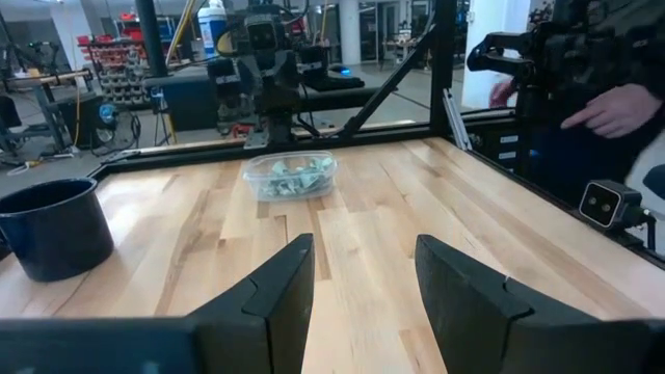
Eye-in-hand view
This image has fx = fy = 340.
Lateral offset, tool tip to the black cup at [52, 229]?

31.9cm to the left

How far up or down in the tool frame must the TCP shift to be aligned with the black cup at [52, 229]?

10.8cm down

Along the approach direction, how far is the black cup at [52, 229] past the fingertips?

22.8cm

